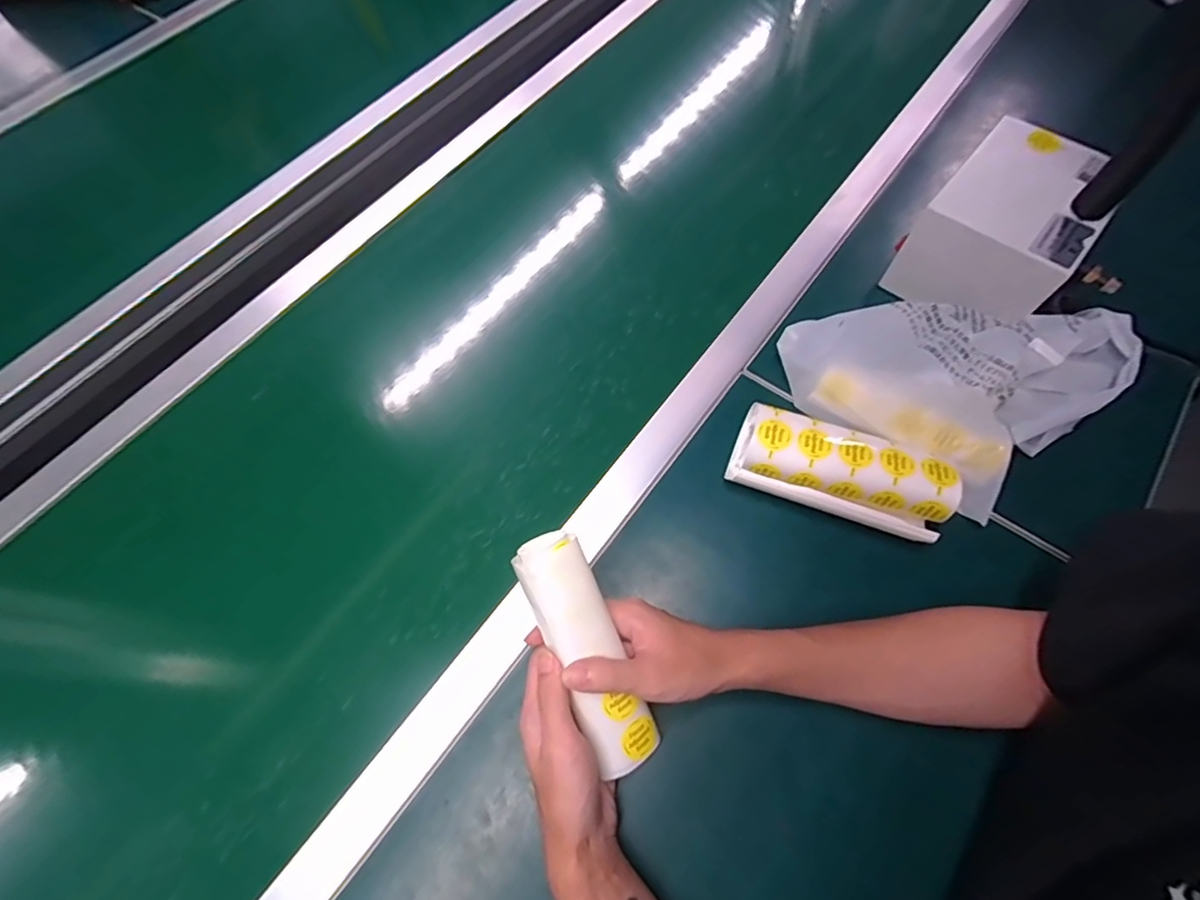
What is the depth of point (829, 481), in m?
0.422
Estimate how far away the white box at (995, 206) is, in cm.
51.2
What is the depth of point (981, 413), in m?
0.465
